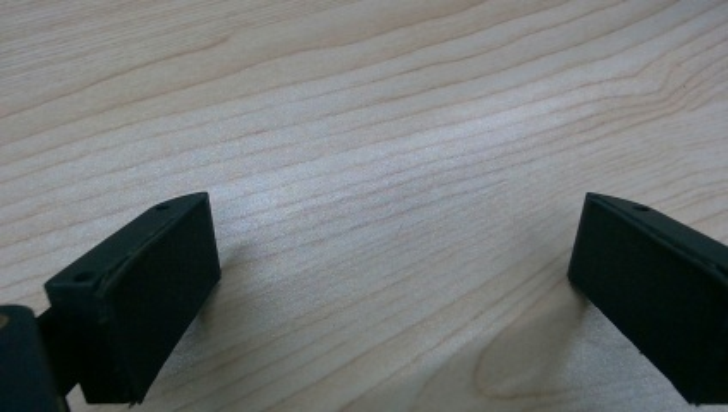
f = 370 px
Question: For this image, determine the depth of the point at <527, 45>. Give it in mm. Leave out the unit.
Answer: 136

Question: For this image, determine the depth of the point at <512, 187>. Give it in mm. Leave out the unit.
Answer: 109

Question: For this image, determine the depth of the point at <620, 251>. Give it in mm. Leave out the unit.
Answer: 72

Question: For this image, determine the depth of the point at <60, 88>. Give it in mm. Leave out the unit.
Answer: 123

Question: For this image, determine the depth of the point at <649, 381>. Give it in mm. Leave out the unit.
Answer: 87

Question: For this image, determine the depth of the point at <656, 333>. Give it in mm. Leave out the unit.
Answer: 65

